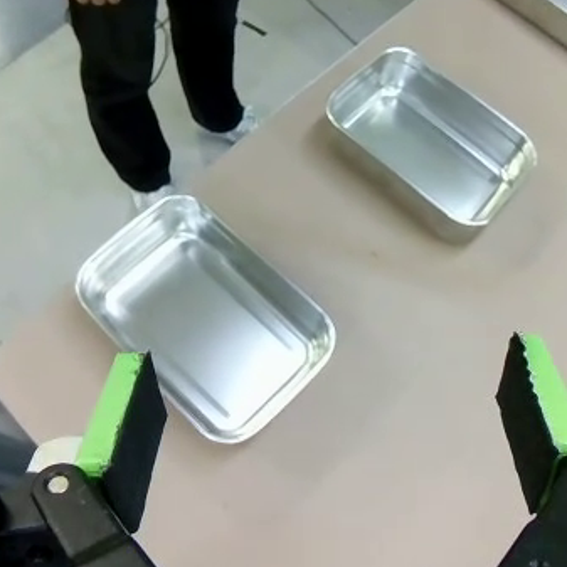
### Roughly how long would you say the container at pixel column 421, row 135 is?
The overall length of the container at pixel column 421, row 135 works out to 18.9 centimeters.

